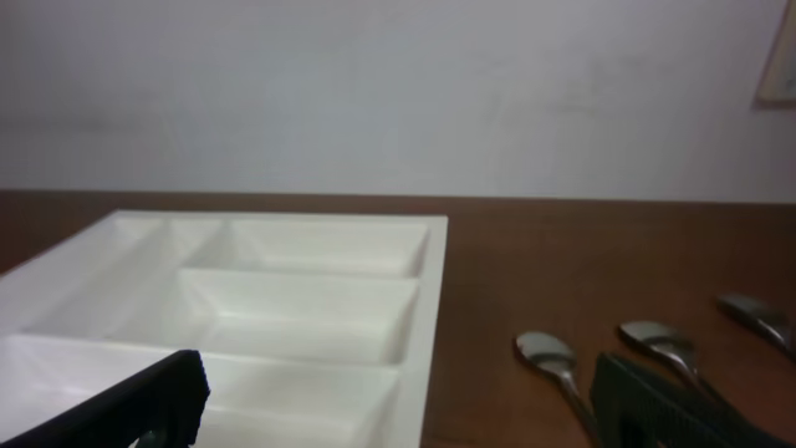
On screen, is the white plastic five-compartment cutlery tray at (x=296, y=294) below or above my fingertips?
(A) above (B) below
A

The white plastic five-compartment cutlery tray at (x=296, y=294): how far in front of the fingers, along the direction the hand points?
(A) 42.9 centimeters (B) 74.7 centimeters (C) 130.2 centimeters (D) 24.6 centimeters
D

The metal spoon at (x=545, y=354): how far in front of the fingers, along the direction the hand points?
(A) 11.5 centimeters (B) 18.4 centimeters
B

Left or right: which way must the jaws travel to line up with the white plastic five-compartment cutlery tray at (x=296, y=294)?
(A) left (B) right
A

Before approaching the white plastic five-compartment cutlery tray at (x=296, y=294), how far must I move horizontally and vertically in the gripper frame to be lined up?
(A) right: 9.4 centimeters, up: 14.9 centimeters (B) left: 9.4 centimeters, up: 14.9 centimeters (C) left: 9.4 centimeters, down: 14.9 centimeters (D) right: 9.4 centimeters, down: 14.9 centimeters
C

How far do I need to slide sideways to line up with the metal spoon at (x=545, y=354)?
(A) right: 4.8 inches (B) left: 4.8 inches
A

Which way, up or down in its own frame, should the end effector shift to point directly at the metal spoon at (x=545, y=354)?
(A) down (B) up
A

